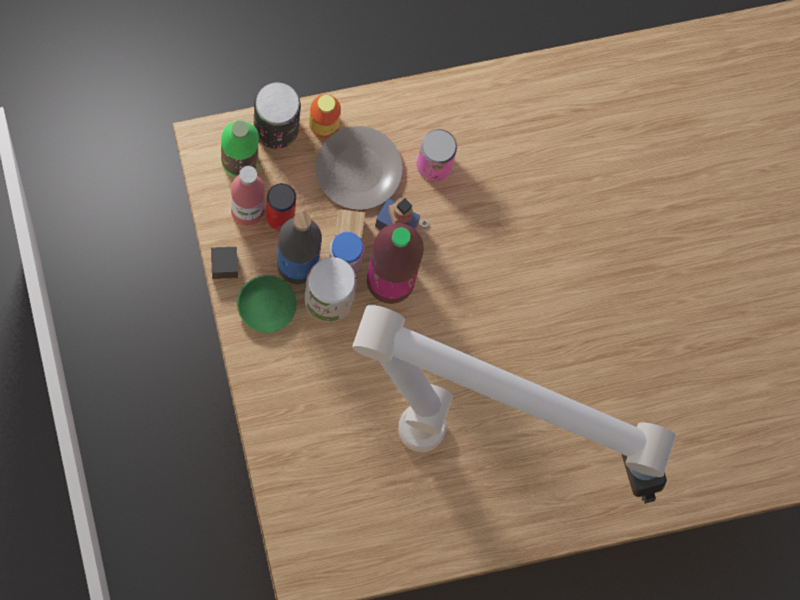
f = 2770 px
- the jar @ (277, 115) real width (centimeters): 8
- the jar @ (277, 115) range from camera (centimeters): 494
